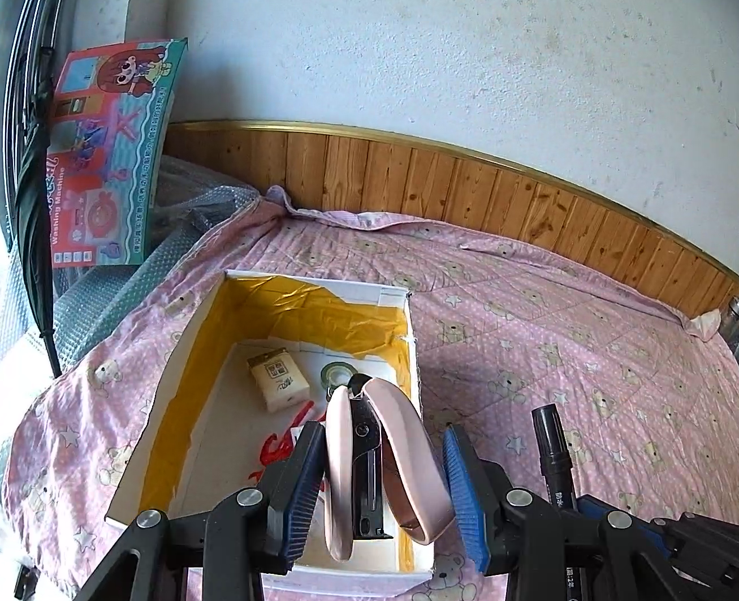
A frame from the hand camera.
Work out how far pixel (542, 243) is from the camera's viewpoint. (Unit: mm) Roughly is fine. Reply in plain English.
Pixel (542, 243) appears at a camera distance of 738mm.
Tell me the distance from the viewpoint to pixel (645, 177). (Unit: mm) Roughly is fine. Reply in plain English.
Pixel (645, 177) has a depth from the camera of 580mm.
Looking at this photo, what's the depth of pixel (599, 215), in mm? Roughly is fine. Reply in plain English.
The estimated depth of pixel (599, 215) from the camera is 662mm.
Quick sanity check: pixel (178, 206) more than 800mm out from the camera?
no
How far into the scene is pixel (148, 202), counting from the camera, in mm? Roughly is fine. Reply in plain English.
The scene depth at pixel (148, 202) is 566mm.
